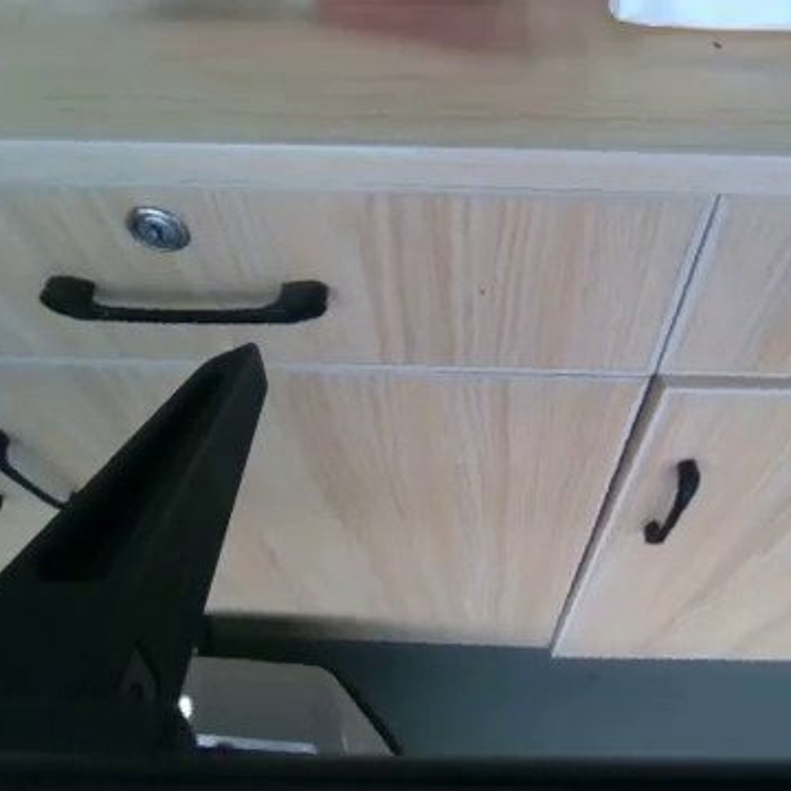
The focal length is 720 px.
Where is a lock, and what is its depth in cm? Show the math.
Pixel: (157, 227)
Edges: (127, 222), (189, 235)
Size in pixels = √((189 - 127)² + (235 - 222)²) = 63 px
True size ≈ 2.4 cm
Depth = focal length × true size / size in pixels = 720 × 2.4 / 63 = 27.4 cm
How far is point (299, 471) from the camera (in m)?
0.534
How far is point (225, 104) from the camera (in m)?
0.277
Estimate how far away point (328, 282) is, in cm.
32.0
